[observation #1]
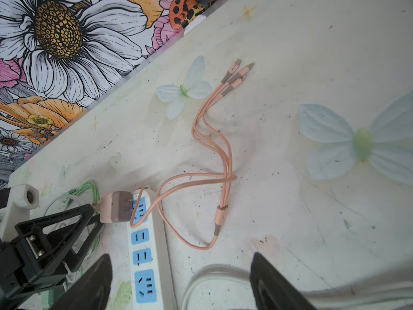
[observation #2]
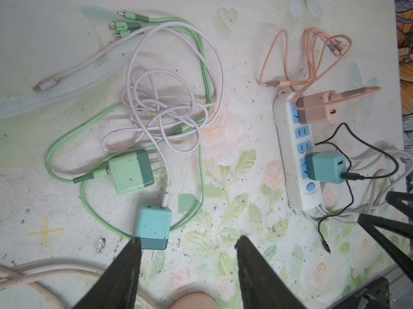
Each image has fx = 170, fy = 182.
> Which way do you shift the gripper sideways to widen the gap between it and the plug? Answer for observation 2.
left
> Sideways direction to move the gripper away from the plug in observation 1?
right
